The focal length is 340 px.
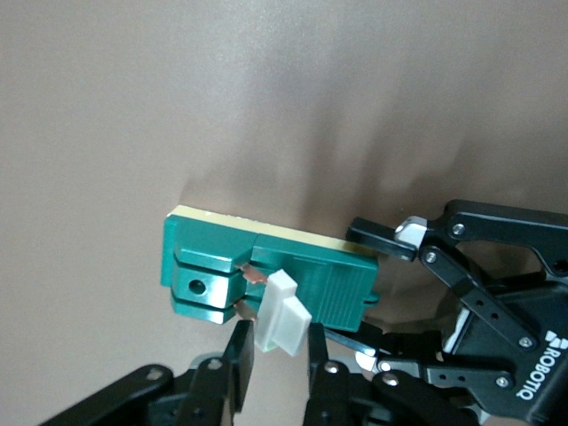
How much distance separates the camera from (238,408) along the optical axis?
0.12 metres

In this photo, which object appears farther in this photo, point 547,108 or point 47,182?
point 47,182

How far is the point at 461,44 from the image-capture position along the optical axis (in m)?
0.17

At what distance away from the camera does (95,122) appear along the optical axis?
19.5 cm

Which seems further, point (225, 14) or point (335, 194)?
point (335, 194)

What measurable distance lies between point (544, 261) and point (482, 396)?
0.267 ft

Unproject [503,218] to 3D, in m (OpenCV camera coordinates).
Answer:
(0.098, 0.002, 0.154)

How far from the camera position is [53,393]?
0.904 ft

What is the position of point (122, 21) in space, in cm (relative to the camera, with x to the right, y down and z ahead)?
(-8.5, -10.0, 17.6)

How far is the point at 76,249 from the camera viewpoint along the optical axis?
8.89 inches

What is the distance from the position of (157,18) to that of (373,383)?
0.19 metres

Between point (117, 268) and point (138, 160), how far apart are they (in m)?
0.08

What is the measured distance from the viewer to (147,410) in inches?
4.15

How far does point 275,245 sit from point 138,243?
0.314ft

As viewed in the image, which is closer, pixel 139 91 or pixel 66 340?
pixel 139 91

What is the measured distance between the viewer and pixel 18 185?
21.3 centimetres

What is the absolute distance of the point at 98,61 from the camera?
184 millimetres
